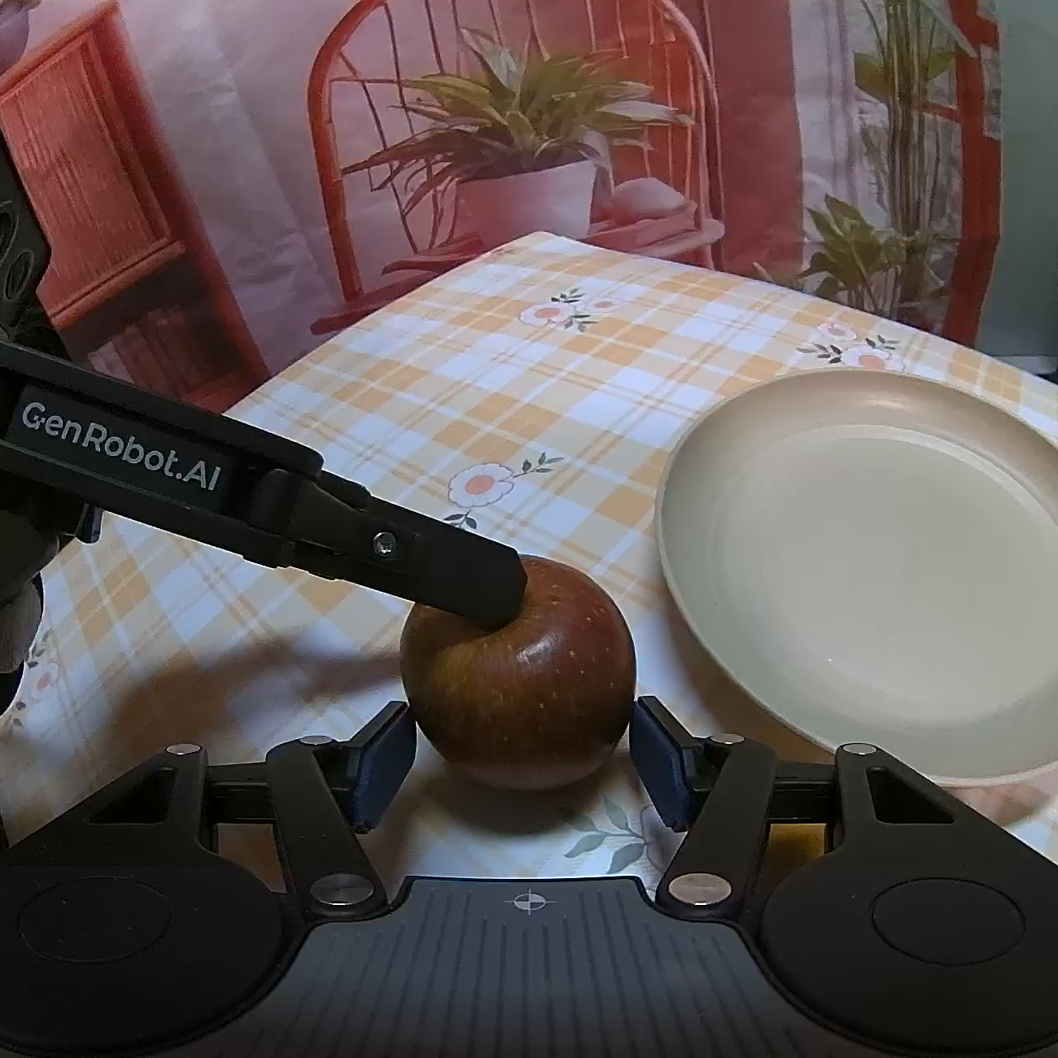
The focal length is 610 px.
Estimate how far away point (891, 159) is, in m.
0.528
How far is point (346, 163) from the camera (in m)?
0.468
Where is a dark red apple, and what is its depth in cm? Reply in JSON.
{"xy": [525, 703], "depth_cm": 12.1}
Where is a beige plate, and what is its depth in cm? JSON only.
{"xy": [909, 578], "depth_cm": 19.0}
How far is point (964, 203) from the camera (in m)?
0.559
